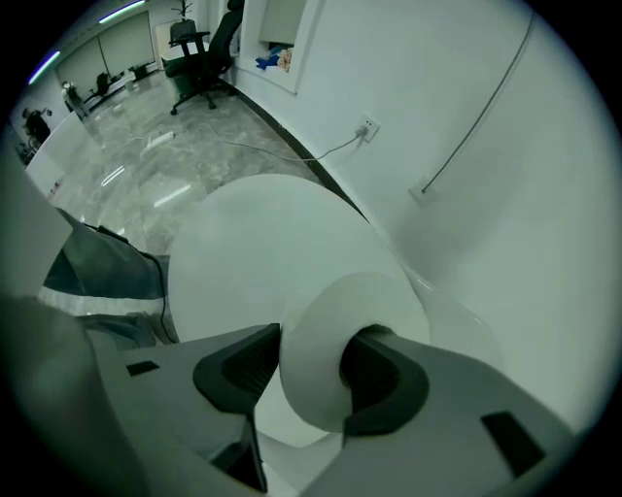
### does the camera sit more than 60 inches from the spot at pixel 346,195
True or false?
False

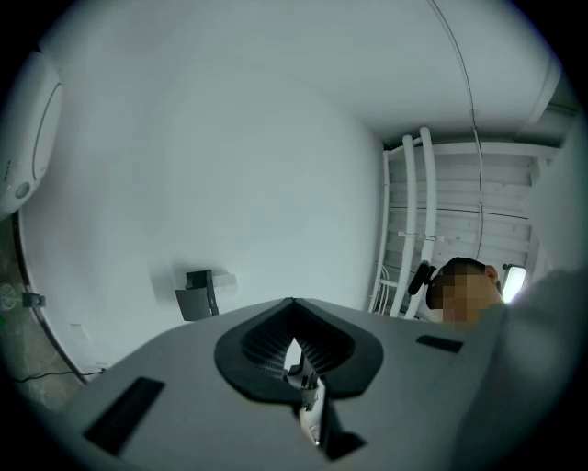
### does the camera sit more than 9.6 inches from the spot at pixel 220,209
True or false?
True

